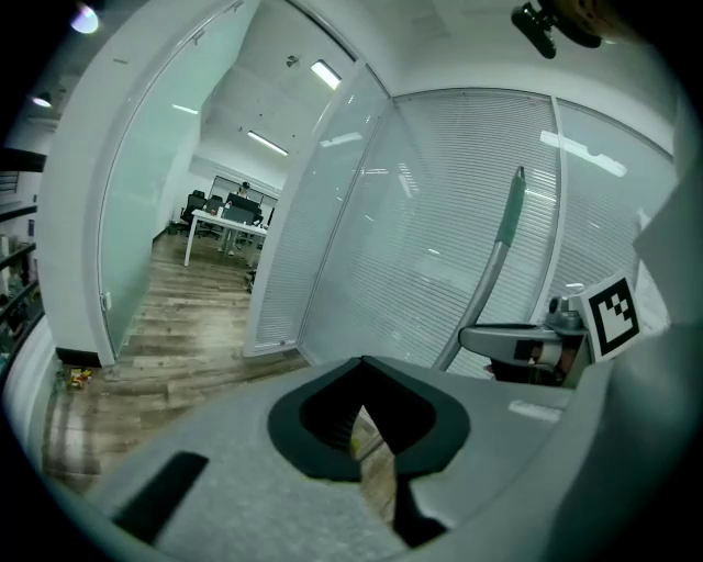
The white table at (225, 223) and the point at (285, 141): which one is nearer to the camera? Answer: The white table at (225, 223).
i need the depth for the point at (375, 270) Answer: ~99 cm.
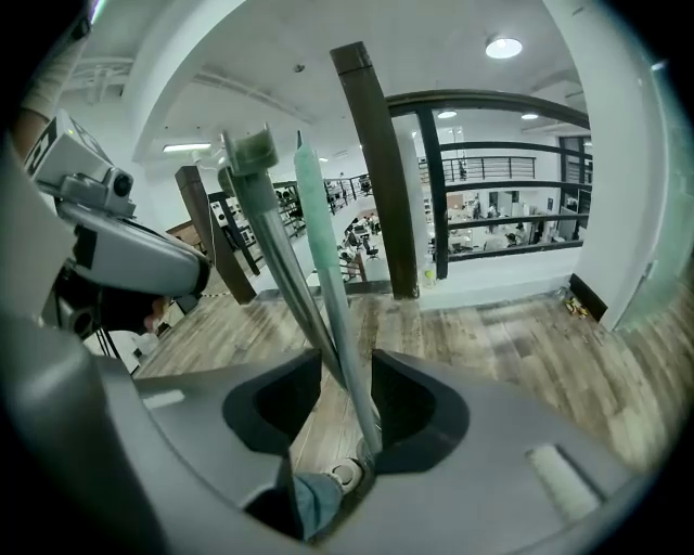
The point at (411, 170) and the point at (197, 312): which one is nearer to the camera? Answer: The point at (411, 170).
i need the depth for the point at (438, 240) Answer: ~73 cm.
